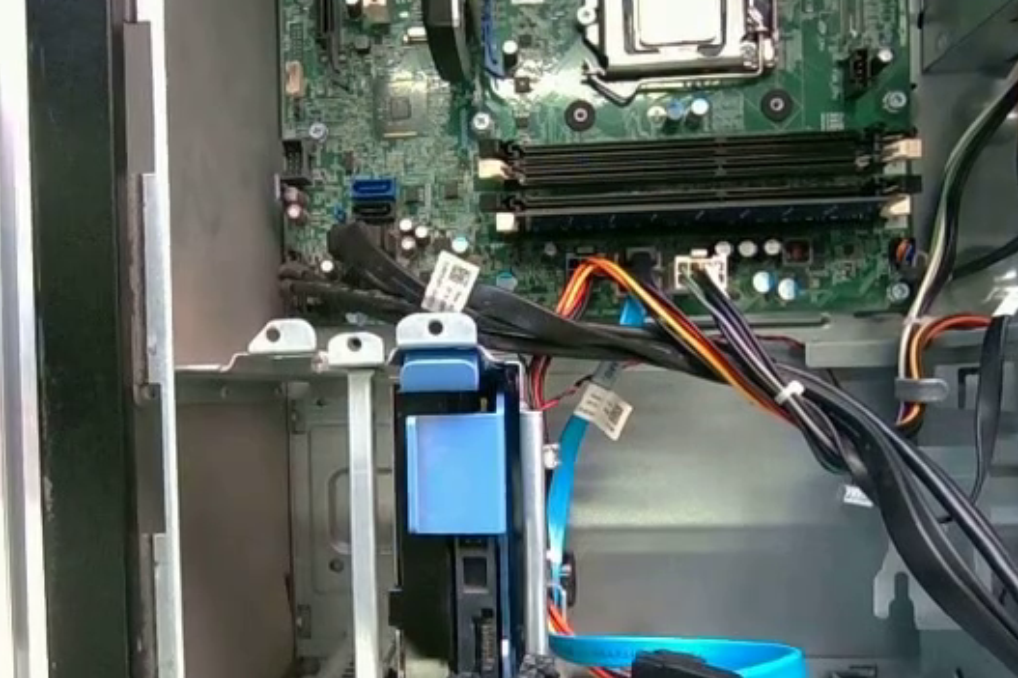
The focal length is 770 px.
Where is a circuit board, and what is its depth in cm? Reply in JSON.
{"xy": [369, 111], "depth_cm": 30.7}
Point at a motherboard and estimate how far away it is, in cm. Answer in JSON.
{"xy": [667, 105], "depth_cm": 29.5}
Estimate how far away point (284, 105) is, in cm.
30.9
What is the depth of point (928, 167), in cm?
29.5
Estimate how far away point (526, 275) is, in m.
0.301
